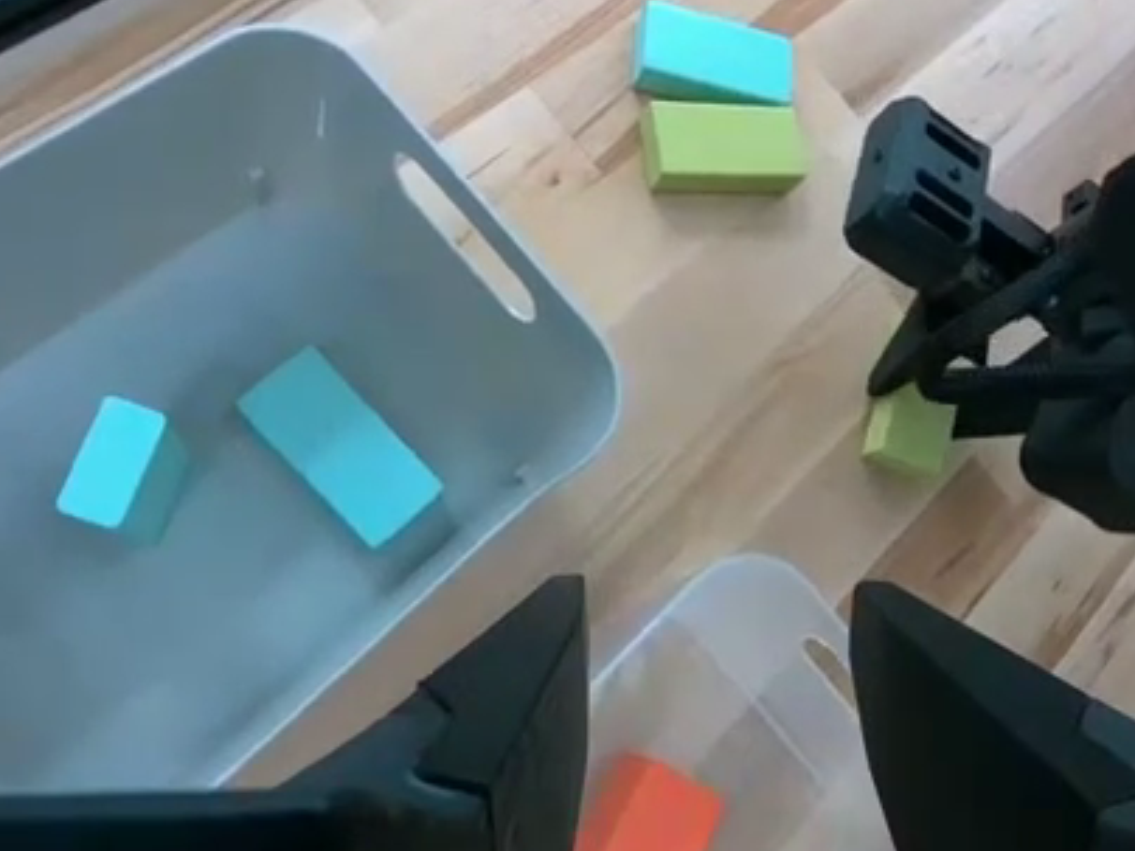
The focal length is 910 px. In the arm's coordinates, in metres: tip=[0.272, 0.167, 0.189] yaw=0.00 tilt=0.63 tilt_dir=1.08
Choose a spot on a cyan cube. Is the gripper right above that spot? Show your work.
Cyan cube: pixel (130, 470)
Going straight down, the gripper lands at: (494, 643)
Gap right in the image ≈ -0.098 m
Gap up in the image ≈ 0.040 m
Image right, in the arm's axes = (cos(yaw), sin(yaw)) = (cos(0.00), sin(0.00)) = (1.000, 0.000)
Image up, in the arm's axes = (-sin(yaw), cos(yaw)) = (0.000, 1.000)
Move = gap right * image right + gap up * image up = -0.098 * (1.000, 0.000) + 0.040 * (0.000, 1.000) = (-0.098, 0.040) m
New position = tip + move = (0.272, 0.167) + (-0.098, 0.040) = (0.174, 0.207) m
Length of the move = sqrt((-0.098)^2 + 0.040^2) = 0.106 m
Lined up (within 0.02 m)? 0.106 >= 0.02, so no
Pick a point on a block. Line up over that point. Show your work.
Block: pixel (304, 408)
Going straight down, the gripper lands at: (494, 643)
Gap right in the image ≈ -0.062 m
Gap up in the image ≈ 0.070 m
Image right, in the arm's axes = (cos(yaw), sin(yaw)) = (cos(0.00), sin(0.00)) = (1.000, 0.000)
Image up, in the arm's axes = (-sin(yaw), cos(yaw)) = (0.000, 1.000)
Move = gap right * image right + gap up * image up = -0.062 * (1.000, 0.000) + 0.070 * (0.000, 1.000) = (-0.062, 0.070) m
New position = tip + move = (0.272, 0.167) + (-0.062, 0.070) = (0.210, 0.237) m
Length of the move = sqrt((-0.062)^2 + 0.070^2) = 0.094 m
Lined up before the move (within 0.02 m)? 0.094 >= 0.02, so no
